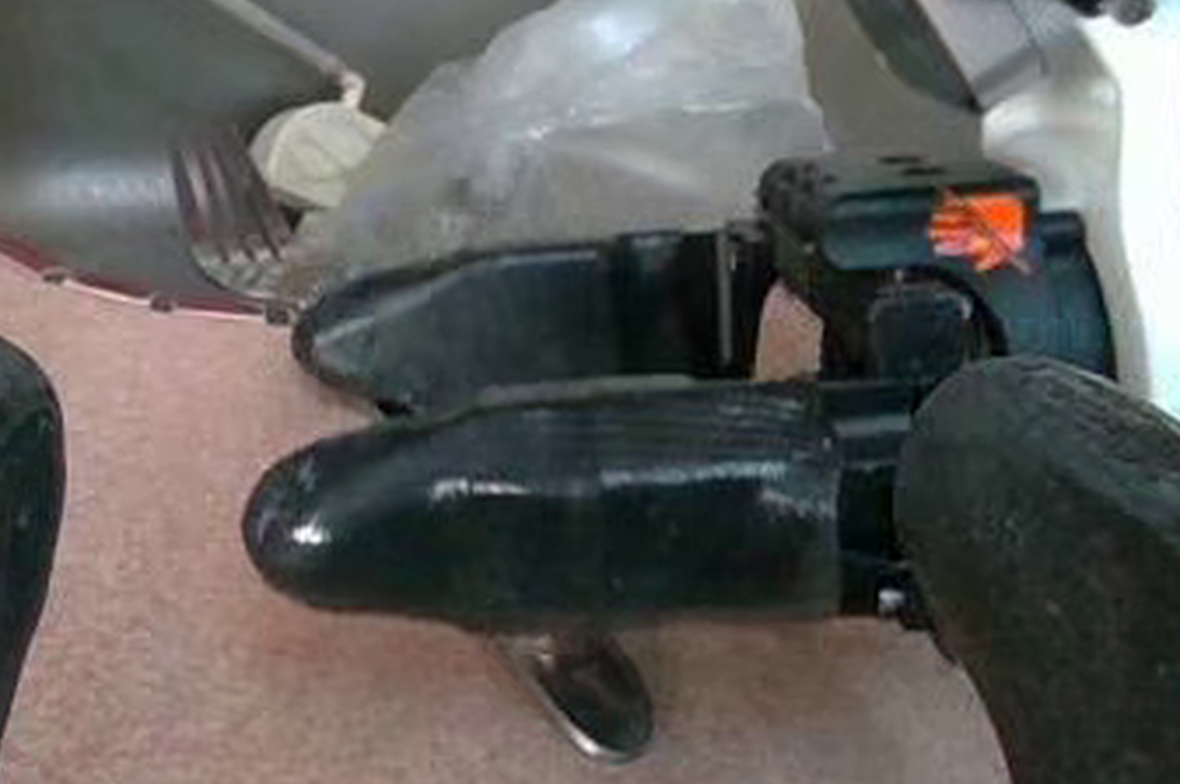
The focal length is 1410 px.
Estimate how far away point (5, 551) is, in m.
0.088
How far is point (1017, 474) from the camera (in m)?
0.089
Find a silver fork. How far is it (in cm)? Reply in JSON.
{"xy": [229, 215], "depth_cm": 58.9}
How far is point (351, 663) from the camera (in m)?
0.187
